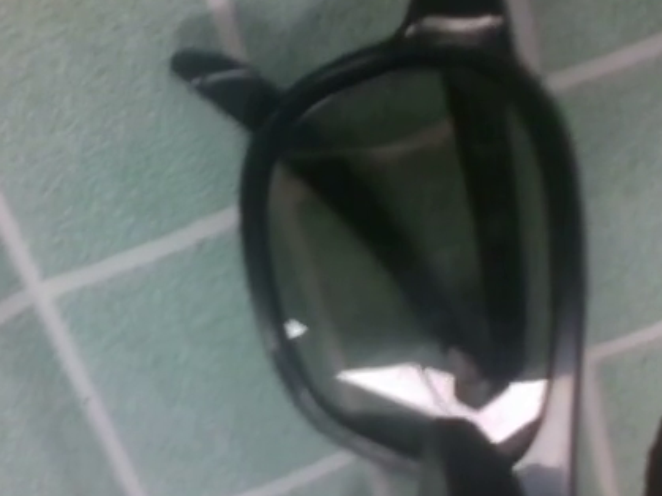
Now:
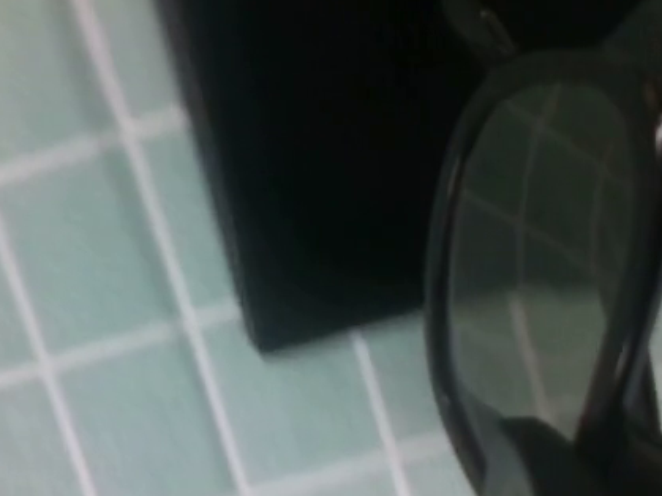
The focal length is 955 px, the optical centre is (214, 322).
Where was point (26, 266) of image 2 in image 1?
out of view
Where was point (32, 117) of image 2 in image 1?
out of view
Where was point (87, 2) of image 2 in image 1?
out of view
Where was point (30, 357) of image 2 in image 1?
out of view
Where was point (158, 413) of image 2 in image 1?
out of view
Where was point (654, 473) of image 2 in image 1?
on the gripper
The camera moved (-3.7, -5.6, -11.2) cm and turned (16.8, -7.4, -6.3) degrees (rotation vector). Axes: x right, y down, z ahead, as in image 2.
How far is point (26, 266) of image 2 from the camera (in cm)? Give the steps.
Match in image 1: out of view, so can't triangulate
Estimated depth ≈ 24.4 cm
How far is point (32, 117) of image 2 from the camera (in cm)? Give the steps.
Match in image 1: out of view, so can't triangulate
Estimated depth ≈ 23.9 cm
